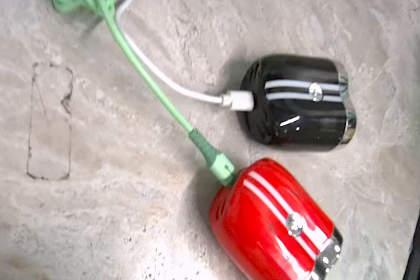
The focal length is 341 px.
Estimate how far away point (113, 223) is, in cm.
16.5
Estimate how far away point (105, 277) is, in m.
0.158
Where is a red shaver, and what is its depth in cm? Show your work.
Pixel: (270, 228)
Opposite edges: (239, 268), (315, 202)
Size in pixels = √((315 - 239)² + (268 - 202)²) = 101 px
Physical size ≈ 5.1 cm
Depth = focal length × physical size / size in pixels = 341 × 5.1 / 101 = 17.2 cm
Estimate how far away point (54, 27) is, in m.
0.171
